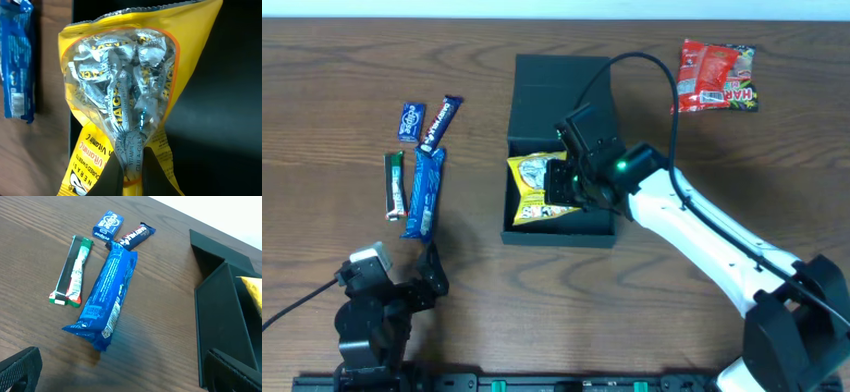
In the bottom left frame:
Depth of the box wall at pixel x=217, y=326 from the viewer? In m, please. 0.259
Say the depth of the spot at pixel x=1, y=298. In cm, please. 20.1
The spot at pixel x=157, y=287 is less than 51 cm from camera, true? yep
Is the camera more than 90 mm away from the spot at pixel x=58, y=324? yep
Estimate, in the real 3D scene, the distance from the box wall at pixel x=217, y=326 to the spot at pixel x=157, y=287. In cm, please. 11.3
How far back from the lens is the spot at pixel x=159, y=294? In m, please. 0.307
